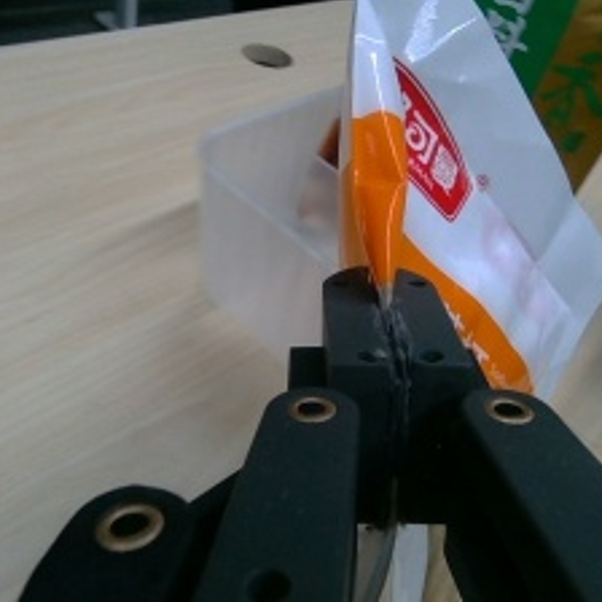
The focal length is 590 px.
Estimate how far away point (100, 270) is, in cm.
31.8
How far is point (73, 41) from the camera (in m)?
0.48
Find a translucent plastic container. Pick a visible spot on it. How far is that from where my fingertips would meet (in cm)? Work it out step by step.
Where the fingertips would meet: pixel (372, 318), depth ≈ 11.4 cm
Translucent plastic container: pixel (270, 245), depth ≈ 25.2 cm
Ahead = object depth - fingertip depth = 25.2 - 11.4 = 13.8 cm
Right of the fingertips ≈ -3.2 cm
Down from the fingertips ≈ -2.2 cm
Total distance = √(ahead² + right² + down²) = √(13.8² + (-3.2)² + (-2.2)²) = 14.3 cm
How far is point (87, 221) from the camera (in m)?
0.34
